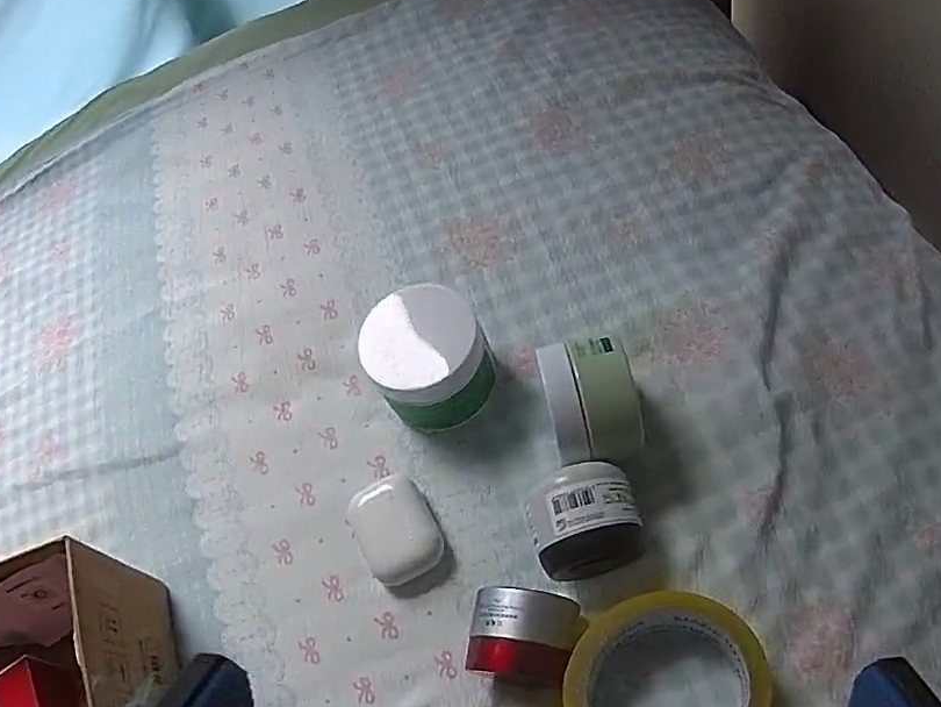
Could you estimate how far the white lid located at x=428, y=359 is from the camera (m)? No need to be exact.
~0.37 metres
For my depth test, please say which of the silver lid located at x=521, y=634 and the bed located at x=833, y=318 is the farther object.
the bed
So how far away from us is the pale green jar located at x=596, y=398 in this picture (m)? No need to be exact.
~0.34 metres
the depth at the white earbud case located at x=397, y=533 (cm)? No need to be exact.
~38 centimetres
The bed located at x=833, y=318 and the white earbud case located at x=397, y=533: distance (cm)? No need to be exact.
~29 centimetres
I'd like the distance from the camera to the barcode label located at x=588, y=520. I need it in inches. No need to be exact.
~13 inches
